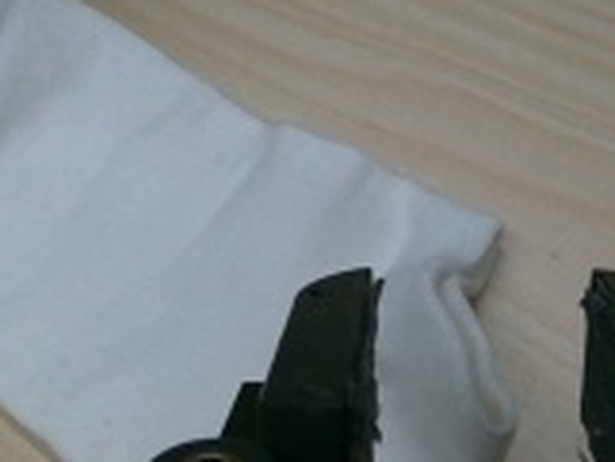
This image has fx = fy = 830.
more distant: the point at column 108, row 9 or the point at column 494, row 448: point at column 108, row 9
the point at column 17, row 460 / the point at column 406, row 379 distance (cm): 7.4
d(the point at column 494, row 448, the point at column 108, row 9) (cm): 14.9
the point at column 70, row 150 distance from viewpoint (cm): 19.7
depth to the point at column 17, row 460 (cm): 15.8
